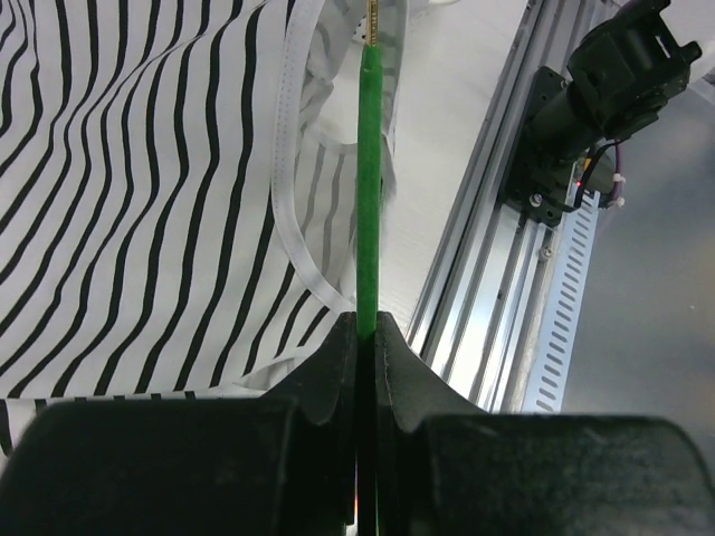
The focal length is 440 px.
camera proximity the spot at pixel <127, 29> vs the spot at pixel <476, 89> = The spot at pixel <127, 29>.
the spot at pixel <55, 232> vs the spot at pixel <533, 317> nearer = The spot at pixel <55, 232>.
the spot at pixel <657, 381> camera depth = 42.5 centimeters.
